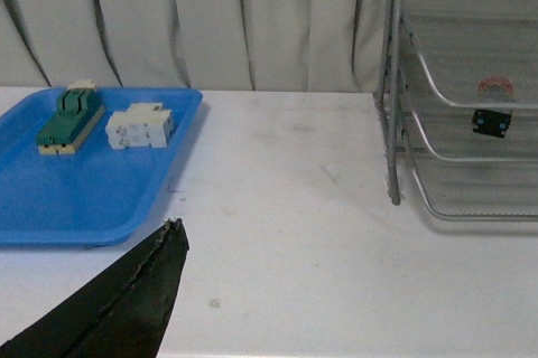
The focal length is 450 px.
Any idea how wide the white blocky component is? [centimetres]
8.5 cm.

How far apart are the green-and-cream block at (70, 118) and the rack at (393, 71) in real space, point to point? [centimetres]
44.1 cm.

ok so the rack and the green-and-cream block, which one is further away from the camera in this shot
The green-and-cream block.

